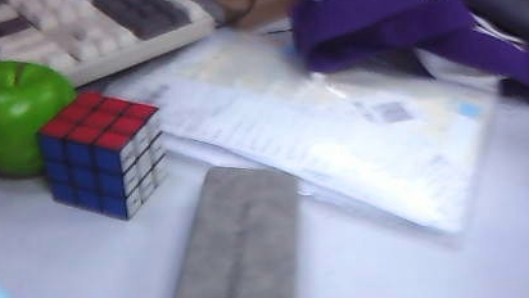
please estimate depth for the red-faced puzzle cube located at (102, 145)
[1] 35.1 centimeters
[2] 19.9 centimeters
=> 1
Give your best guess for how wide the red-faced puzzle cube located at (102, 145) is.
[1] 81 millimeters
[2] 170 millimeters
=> 1
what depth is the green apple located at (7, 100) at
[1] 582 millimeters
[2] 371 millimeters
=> 2
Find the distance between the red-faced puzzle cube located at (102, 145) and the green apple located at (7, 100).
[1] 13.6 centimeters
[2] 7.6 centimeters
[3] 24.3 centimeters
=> 2
